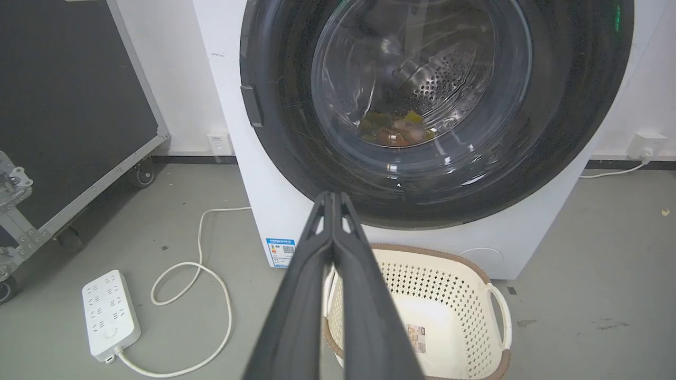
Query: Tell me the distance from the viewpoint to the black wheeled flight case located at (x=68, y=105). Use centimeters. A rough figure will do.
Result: 72
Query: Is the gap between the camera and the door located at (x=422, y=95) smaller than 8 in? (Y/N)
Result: N
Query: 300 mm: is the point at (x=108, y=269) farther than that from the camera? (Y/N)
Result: Y
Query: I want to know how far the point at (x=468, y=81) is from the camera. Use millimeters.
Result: 399
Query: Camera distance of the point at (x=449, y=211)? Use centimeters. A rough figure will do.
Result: 45
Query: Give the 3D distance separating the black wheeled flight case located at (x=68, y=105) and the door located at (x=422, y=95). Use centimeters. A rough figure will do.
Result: 98
